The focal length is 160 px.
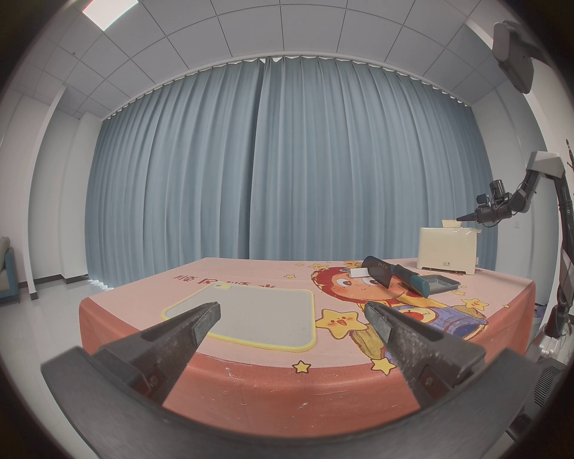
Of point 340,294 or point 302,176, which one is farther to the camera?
point 302,176

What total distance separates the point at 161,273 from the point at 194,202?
1020 millimetres

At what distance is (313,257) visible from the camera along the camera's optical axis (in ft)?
3.905

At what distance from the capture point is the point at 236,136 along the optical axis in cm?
121.0

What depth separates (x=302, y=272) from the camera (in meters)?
0.513

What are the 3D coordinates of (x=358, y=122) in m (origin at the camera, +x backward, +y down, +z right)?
(-1.159, -0.953, 0.652)

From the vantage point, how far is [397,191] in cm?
114.7

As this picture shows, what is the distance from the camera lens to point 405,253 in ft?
3.807

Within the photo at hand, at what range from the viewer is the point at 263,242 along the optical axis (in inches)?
47.27

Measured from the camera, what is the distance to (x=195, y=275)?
0.438 m

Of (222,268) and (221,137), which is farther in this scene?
(221,137)

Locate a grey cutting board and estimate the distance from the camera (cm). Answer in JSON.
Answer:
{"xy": [250, 307], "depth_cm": 27.1}

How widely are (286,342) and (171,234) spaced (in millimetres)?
1538

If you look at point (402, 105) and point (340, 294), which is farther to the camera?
point (402, 105)

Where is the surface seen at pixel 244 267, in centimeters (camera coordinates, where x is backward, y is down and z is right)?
(-55.9, 14.8, -15.4)

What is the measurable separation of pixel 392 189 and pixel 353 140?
1.752 feet

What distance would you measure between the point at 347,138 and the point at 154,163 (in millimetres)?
1920

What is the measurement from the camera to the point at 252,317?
234 mm
